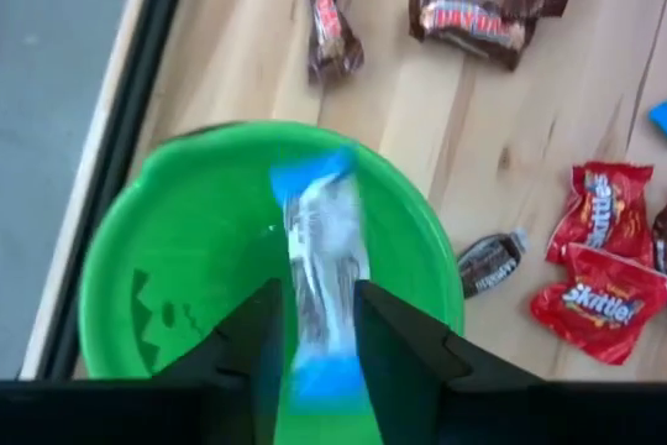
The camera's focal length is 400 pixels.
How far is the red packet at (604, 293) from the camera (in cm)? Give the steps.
Physical size ≈ 6.9 cm
Edges: (572, 343), (627, 259)
Apparent size = √((627 − 572)² + (343 − 259)²) = 100 px
Depth = focal length × physical size ÷ apparent size = 400 × 6.9 ÷ 100 = 27.6 cm
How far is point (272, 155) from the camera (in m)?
0.190
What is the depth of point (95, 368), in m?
0.176
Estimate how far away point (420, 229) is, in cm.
17.1
